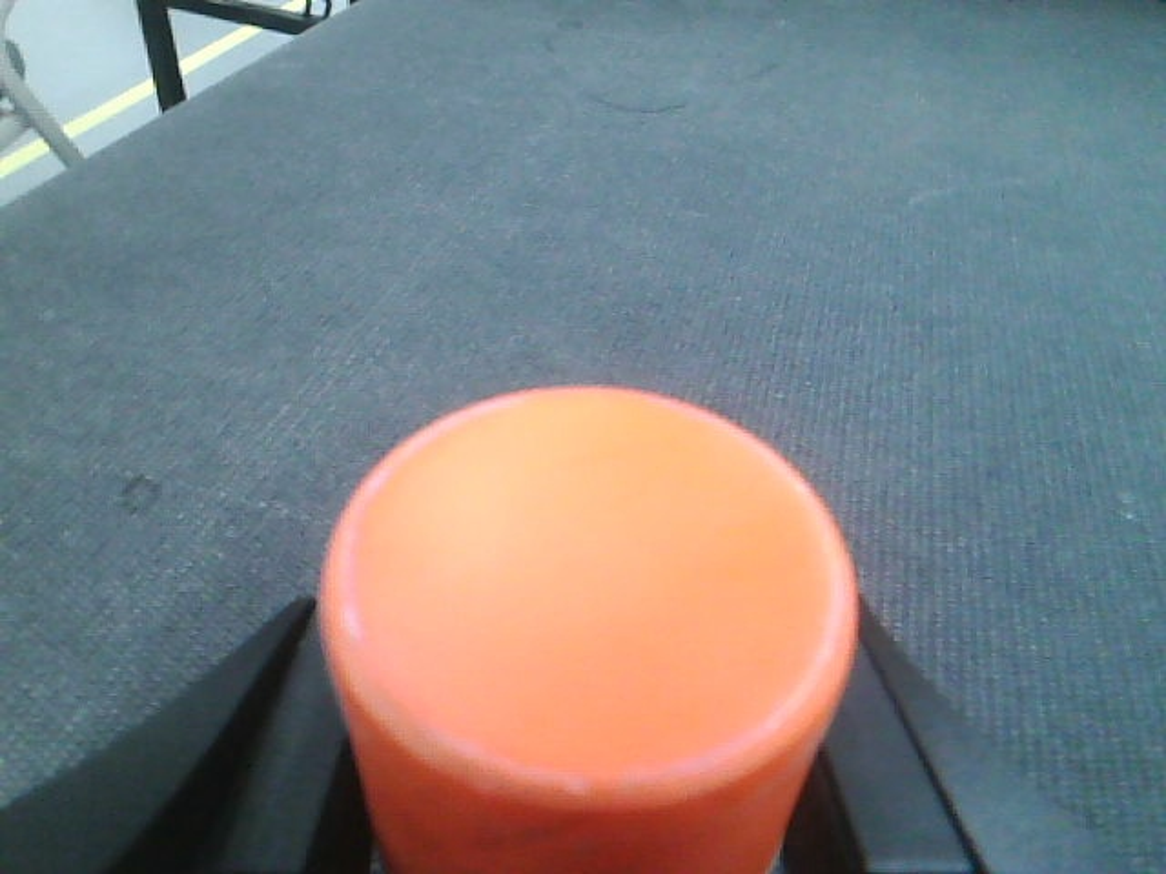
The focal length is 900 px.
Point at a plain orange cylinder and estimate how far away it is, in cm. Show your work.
Location: (589, 599)
Endpoints: (323, 630), (855, 630)
Size in the image = 855 - 323 = 532 px
Actual size ≈ 4.1 cm
Depth = focal length × actual size / size in the image = 900 × 4.1 / 532 = 6.9 cm
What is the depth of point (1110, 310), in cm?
23.3
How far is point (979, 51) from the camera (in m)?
0.357
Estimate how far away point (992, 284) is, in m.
0.238
